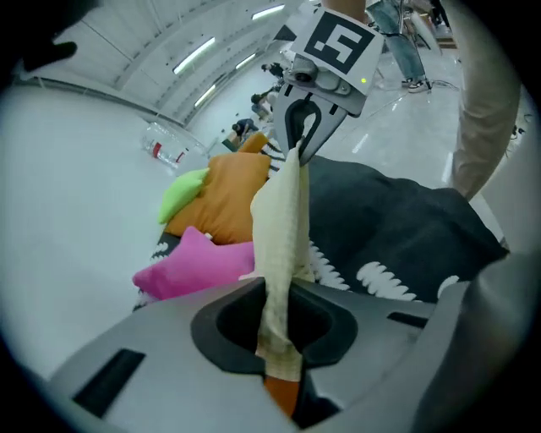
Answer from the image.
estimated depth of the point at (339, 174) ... 34.1 centimeters.
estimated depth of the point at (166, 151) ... 86.0 centimeters.
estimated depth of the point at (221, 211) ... 41.1 centimeters.
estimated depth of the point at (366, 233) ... 21.9 centimeters.
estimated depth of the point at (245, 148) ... 72.3 centimeters.
